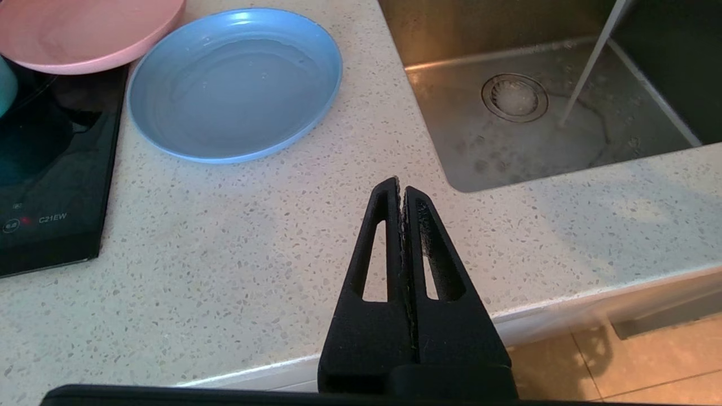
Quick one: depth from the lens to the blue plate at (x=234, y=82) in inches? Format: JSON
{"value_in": 15.1}
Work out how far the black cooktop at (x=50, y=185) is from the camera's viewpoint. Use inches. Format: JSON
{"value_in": 13.3}
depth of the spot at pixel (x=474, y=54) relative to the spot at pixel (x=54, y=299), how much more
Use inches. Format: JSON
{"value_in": 16.5}
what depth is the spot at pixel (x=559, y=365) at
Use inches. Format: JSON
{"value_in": 41.2}
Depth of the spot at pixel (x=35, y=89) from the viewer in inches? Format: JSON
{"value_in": 15.4}
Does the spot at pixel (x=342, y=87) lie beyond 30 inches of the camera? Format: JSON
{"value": false}
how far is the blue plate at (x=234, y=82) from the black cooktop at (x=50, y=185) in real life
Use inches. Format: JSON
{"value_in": 7.8}
